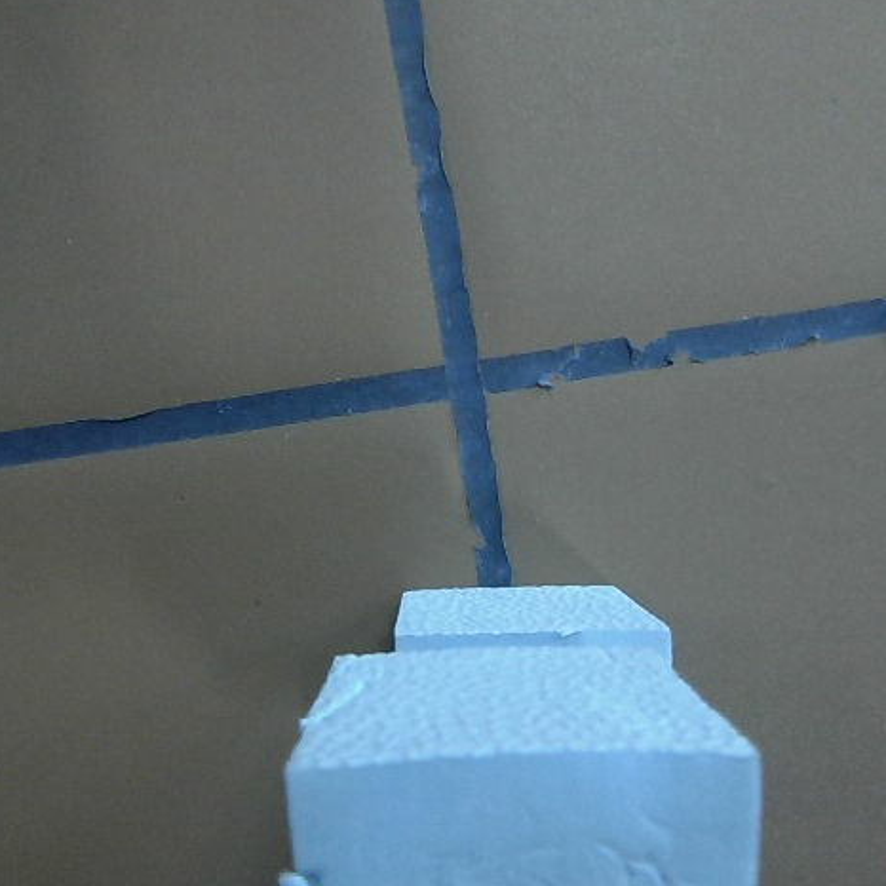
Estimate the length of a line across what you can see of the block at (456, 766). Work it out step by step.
Actual size ≈ 6.8 cm
Edges: (288, 766), (759, 766)
Size in the image = 759 - 288 = 471 px
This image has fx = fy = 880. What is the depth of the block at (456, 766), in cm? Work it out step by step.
Depth = focal length · actual size / size in the image = 880 · 6.8 / 471 = 12.7 cm
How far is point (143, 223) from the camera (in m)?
0.256
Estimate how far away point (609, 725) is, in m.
0.133
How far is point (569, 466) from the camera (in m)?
0.256
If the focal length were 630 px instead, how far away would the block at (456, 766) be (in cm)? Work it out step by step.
Depth = focal length · actual size / size in the image = 630 · 6.8 / 471 = 9.1 cm
